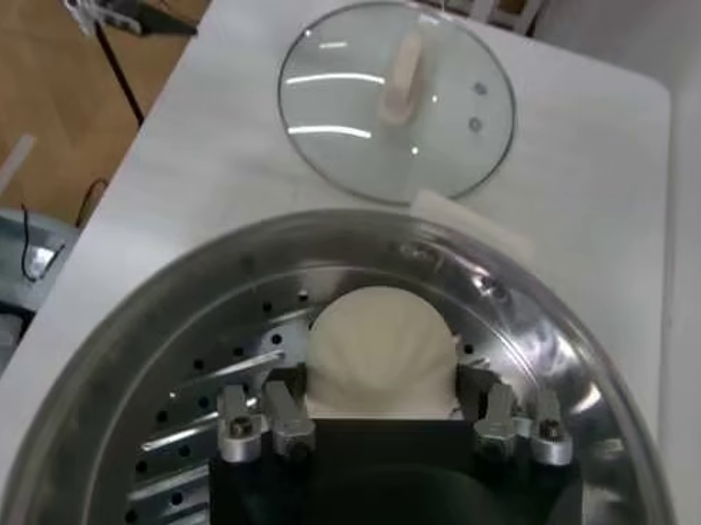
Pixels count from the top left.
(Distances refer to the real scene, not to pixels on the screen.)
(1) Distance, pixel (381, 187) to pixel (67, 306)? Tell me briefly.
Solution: approx 33 cm
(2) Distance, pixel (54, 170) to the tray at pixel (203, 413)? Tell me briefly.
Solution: approx 138 cm
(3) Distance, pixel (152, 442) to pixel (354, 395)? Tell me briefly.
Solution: approx 13 cm
